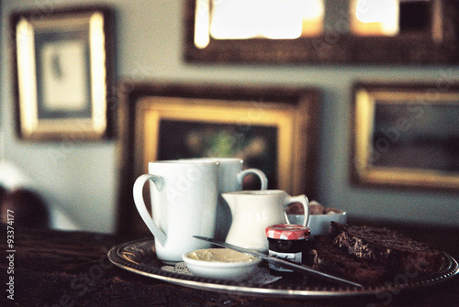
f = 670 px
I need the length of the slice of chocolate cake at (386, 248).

About 11.4 centimetres

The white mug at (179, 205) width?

About 8.5 centimetres

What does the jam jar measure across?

About 4.0 centimetres

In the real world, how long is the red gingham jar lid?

About 4.5 centimetres

